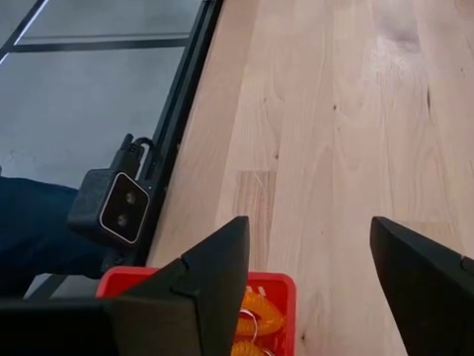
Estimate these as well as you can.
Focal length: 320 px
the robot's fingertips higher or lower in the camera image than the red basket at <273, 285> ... higher
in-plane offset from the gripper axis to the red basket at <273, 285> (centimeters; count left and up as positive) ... 1.7, -6.3
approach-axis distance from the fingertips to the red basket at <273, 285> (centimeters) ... 5.0
